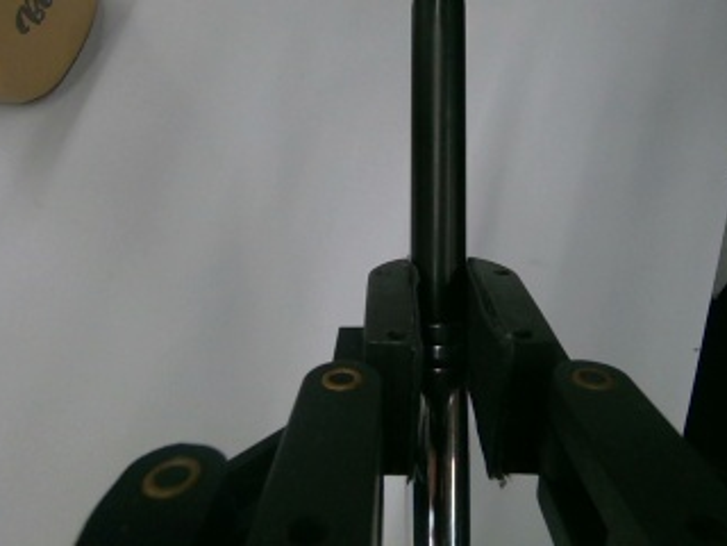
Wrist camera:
How far apart are pixel <153, 37> and the black pen at <437, 137> in real space, point to point?
1: 202 mm
2: 385 mm
1
How far apart are pixel <178, 437> and pixel <460, 26> in real space, point to point?
1: 20 mm
2: 41 mm
3: 177 mm
4: 85 mm
3
How far apart are pixel <528, 149> and pixel <28, 251> in real space, point to point?
1: 100 mm
2: 219 mm
2
How far apart are pixel <291, 146> and pixel <257, 224> in real space, point to point?
1: 20 mm
2: 38 mm
2
What's the range from the camera to the black pen at <437, 137>?
1: 89 mm
2: 194 mm
3: 427 mm
4: 939 mm
1
Is pixel <178, 437> nearer the camera than pixel <460, 26>, or is it the reverse?
1: pixel <460, 26>
2: pixel <178, 437>
1
